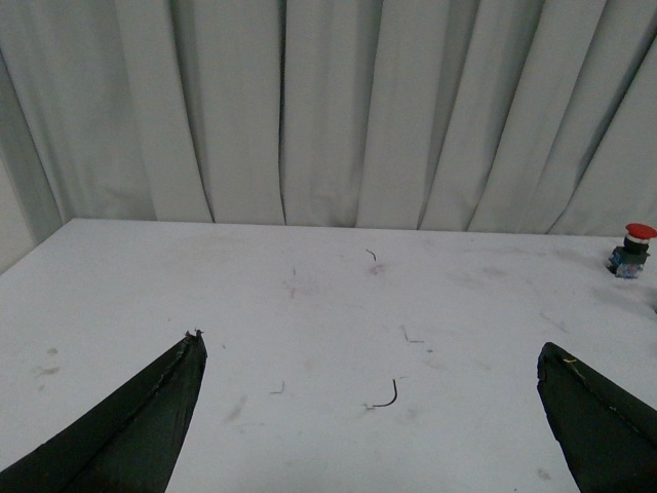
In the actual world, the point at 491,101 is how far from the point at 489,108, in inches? Approx. 0.4 in
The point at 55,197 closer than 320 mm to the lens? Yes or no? No
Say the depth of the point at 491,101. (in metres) Approx. 0.573 m
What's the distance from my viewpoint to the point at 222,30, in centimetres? Approx. 51.6 cm
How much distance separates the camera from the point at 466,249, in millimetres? Approx. 659 mm
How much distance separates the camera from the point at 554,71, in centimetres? Approx. 53.2 cm
